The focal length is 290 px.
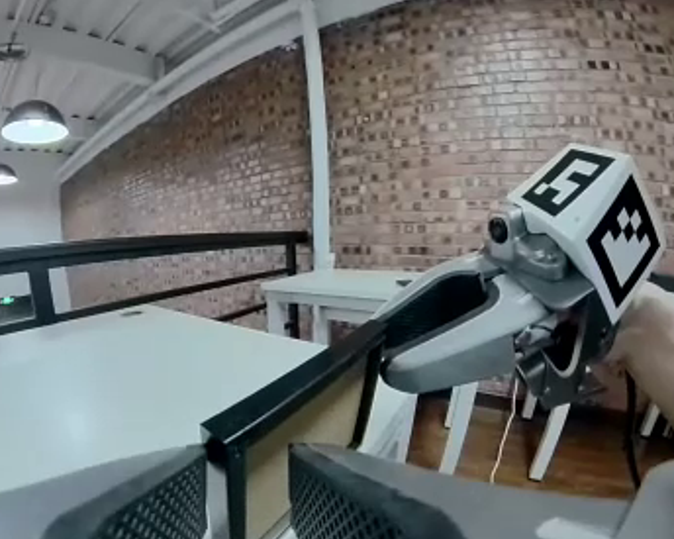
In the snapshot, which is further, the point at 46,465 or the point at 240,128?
the point at 240,128

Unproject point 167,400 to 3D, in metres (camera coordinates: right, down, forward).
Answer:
(-0.192, 0.154, 0.284)

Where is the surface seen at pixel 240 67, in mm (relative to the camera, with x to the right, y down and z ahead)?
(-716, -1745, 2206)

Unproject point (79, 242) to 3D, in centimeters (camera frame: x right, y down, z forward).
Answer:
(-79.2, -11.1, 70.3)

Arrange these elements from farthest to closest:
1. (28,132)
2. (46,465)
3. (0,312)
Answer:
1. (0,312)
2. (28,132)
3. (46,465)

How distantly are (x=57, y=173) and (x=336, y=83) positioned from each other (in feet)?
17.193

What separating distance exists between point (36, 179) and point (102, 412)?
20.542 ft

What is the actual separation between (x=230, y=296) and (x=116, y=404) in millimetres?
2344

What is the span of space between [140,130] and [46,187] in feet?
10.110

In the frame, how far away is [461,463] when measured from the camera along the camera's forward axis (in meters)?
1.176

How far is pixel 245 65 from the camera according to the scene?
218.5cm

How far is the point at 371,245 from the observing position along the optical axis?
1933 millimetres

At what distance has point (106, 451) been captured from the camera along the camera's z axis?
0.180 m

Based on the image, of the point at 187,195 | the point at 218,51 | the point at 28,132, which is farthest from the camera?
the point at 187,195

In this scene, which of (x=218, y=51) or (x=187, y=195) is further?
(x=187, y=195)

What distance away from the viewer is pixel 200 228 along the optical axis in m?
2.560

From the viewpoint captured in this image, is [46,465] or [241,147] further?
[241,147]

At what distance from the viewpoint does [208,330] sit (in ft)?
1.828

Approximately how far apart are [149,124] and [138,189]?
0.767 m

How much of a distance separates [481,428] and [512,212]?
163.7cm

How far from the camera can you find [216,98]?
233.6 cm

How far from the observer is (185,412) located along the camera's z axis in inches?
10.50

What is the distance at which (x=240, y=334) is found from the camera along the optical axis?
1.774ft
